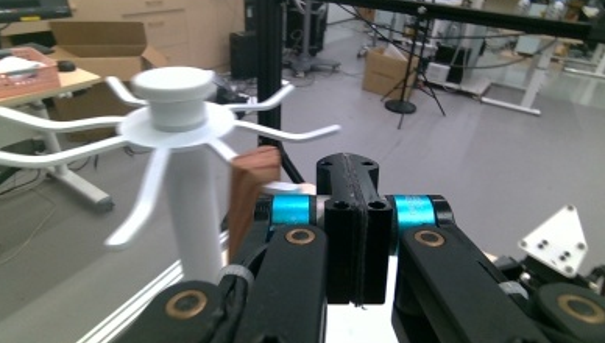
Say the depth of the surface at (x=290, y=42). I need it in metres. about 3.853 metres
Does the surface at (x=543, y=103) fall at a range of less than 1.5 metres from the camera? nope
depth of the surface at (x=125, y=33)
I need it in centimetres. about 209.7 centimetres
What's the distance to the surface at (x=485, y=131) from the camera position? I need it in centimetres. about 257.0 centimetres
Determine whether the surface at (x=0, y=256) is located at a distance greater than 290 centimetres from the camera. nope
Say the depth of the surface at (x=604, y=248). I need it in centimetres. about 155.1 centimetres
